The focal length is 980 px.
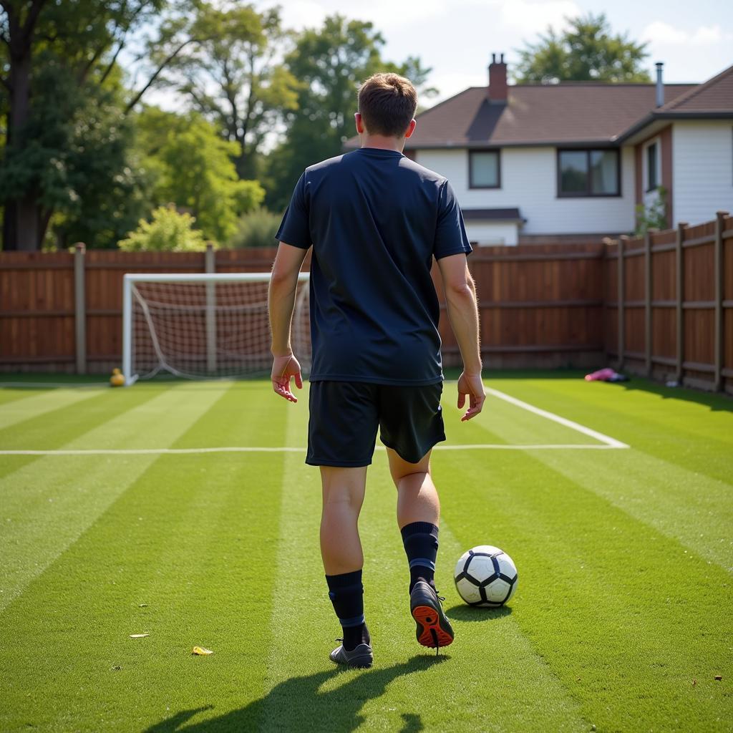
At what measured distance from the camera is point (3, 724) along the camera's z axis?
3119mm

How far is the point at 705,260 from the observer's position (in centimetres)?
1392

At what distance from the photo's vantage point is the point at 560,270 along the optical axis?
19734 mm

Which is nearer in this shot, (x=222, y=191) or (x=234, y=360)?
(x=234, y=360)

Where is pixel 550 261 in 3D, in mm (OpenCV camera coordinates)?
(3685, -2105, 19703)

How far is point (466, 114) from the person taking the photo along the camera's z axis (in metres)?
30.8

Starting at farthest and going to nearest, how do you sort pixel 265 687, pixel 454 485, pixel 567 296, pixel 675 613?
pixel 567 296, pixel 454 485, pixel 675 613, pixel 265 687

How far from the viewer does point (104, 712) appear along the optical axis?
127 inches

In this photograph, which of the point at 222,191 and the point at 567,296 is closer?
the point at 567,296

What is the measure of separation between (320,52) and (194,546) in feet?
192

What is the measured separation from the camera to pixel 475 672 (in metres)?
3.55

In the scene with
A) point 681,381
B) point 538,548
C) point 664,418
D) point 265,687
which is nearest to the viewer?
point 265,687

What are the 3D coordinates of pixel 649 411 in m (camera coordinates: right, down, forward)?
(3.42, 0.55, 11.86)

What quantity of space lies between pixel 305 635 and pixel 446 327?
16.1 meters

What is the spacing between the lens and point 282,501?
6734 mm

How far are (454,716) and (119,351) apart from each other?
1774 cm

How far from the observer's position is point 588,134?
29.1m

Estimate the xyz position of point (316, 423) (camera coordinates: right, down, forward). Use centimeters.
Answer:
(-19, 21, 363)

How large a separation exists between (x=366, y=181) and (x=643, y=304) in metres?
14.0

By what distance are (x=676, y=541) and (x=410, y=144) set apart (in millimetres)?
24716

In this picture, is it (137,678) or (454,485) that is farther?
(454,485)

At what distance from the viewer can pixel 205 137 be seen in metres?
43.6

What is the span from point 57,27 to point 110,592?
30744mm
